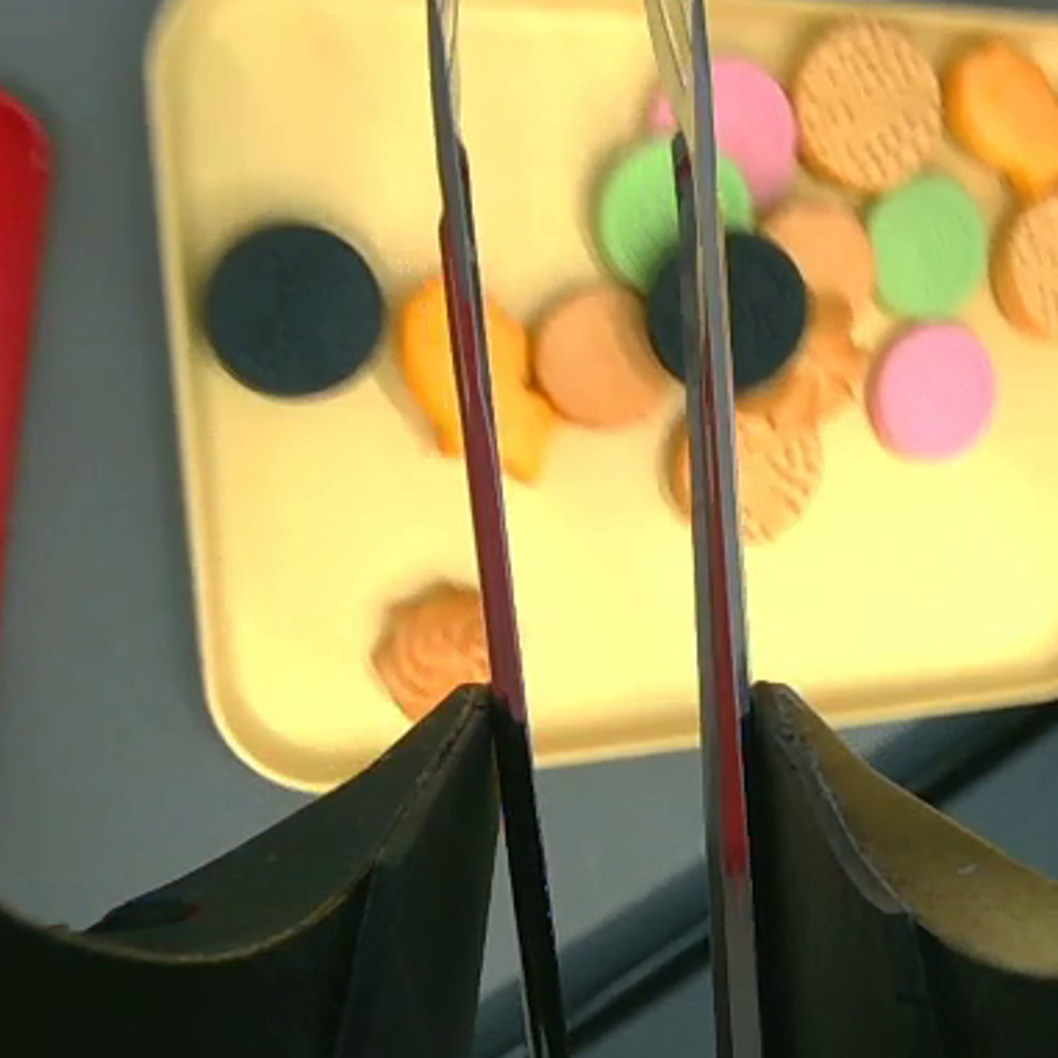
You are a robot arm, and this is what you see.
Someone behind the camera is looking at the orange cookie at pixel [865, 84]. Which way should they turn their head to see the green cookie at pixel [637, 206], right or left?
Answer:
Left.
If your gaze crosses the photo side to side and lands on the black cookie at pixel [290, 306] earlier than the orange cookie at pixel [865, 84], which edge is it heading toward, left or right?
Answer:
Right.
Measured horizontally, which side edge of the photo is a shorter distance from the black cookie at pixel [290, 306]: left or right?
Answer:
Left.
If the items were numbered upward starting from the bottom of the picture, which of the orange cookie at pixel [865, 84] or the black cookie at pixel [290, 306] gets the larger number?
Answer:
The orange cookie.
